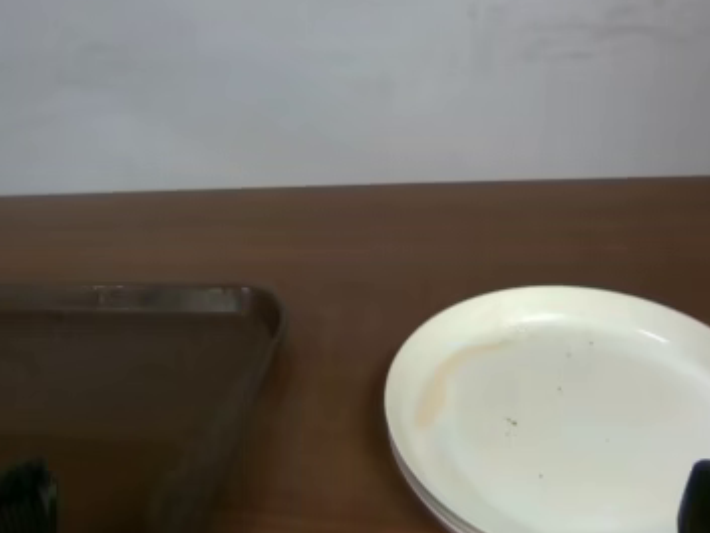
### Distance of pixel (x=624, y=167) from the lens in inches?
23.0

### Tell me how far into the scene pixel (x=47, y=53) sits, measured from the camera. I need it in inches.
24.3

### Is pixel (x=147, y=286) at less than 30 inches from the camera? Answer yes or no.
yes

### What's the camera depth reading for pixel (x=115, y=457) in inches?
13.7

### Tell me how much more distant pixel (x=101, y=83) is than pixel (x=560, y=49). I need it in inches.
3.3

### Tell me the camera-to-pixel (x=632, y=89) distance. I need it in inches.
21.6

